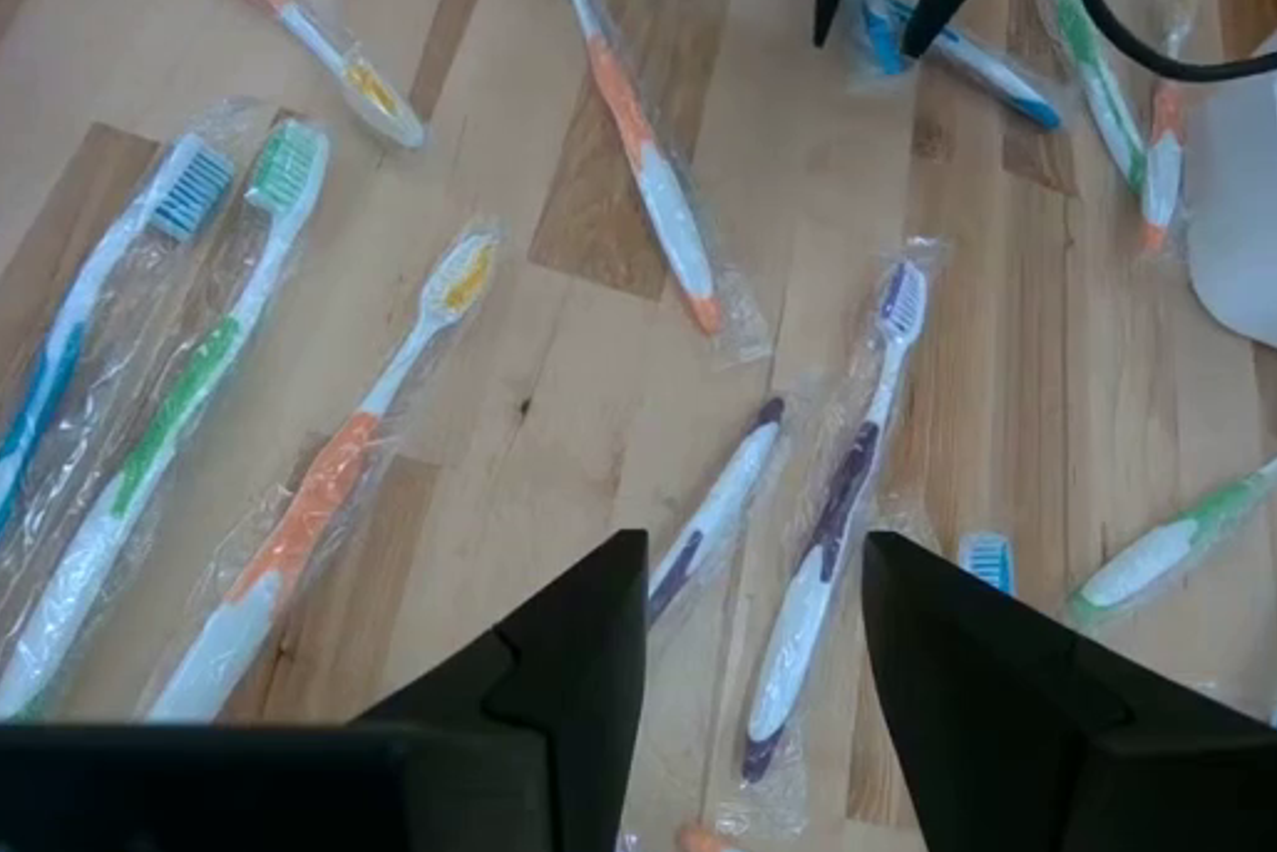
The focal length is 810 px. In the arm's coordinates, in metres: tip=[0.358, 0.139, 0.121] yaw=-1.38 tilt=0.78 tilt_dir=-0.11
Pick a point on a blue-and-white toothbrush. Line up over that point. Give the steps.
Blue-and-white toothbrush: pixel (175, 202)
Where the gripper would land: (583, 654)
Offset right in the image ≈ -0.126 m
Offset up in the image ≈ 0.118 m
Image right, in the arm's axes = (cos(yaw), sin(yaw)) = (cos(-1.38), sin(-1.38)) = (0.190, -0.982)
Image up, in the arm's axes = (-sin(yaw), cos(yaw)) = (0.982, 0.190)
Move = offset right * image right + offset up * image up = -0.126 * (0.190, -0.982) + 0.118 * (0.982, 0.190) = (0.092, 0.146) m
Goal = tip + move = (0.358, 0.139) + (0.092, 0.146) = (0.450, 0.285) m
Length of the move = sqrt(0.092^2 + 0.146^2) = 0.173 m
Lined up before moving (within 0.02 m)? 0.173 >= 0.02, so no
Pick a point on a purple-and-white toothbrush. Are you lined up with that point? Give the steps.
Purple-and-white toothbrush: pixel (806, 607)
Where the gripper would land: (583, 654)
Offset right in the image ≈ 0.067 m
Offset up in the image ≈ 0.016 m
Image right, in the arm's axes = (cos(yaw), sin(yaw)) = (cos(-1.38), sin(-1.38)) = (0.190, -0.982)
Image up, in the arm's axes = (-sin(yaw), cos(yaw)) = (0.982, 0.190)
Move = offset right * image right + offset up * image up = 0.067 * (0.190, -0.982) + 0.016 * (0.982, 0.190) = (0.028, -0.063) m
Goal = tip + move = (0.358, 0.139) + (0.028, -0.063) = (0.386, 0.076) m
Length of the move = sqrt(0.028^2 + (-0.063)^2) = 0.069 m
Lined up (within 0.02 m)? 0.069 >= 0.02, so no
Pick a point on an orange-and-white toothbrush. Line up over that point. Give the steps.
Orange-and-white toothbrush: pixel (672, 214)
Where the gripper would land: (583, 654)
Offset right in the image ≈ 0.021 m
Offset up in the image ≈ 0.145 m
Image right, in the arm's axes = (cos(yaw), sin(yaw)) = (cos(-1.38), sin(-1.38)) = (0.190, -0.982)
Image up, in the arm's axes = (-sin(yaw), cos(yaw)) = (0.982, 0.190)
Move = offset right * image right + offset up * image up = 0.021 * (0.190, -0.982) + 0.145 * (0.982, 0.190) = (0.146, 0.007) m
Goal = tip + move = (0.358, 0.139) + (0.146, 0.007) = (0.504, 0.146) m
Length of the move = sqrt(0.146^2 + 0.007^2) = 0.146 m
Lined up before moving (within 0.02 m)? 0.146 >= 0.02, so no
